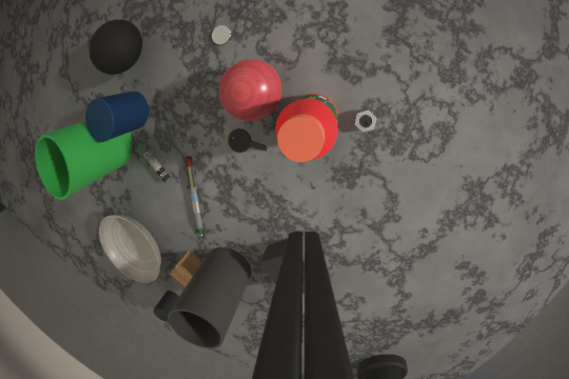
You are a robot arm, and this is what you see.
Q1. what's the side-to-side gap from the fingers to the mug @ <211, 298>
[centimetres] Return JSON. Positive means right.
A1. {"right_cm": -9.8}

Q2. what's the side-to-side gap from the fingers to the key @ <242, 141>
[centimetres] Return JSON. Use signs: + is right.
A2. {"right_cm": -6.5}

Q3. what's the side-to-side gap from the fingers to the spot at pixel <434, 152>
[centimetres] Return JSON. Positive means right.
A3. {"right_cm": 13.3}

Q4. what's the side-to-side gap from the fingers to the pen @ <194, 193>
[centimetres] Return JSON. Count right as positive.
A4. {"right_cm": -13.0}

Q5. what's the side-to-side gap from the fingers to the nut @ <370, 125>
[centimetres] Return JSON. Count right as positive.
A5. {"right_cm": 6.2}

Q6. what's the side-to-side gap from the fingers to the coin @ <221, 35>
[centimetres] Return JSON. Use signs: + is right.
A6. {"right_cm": -8.4}

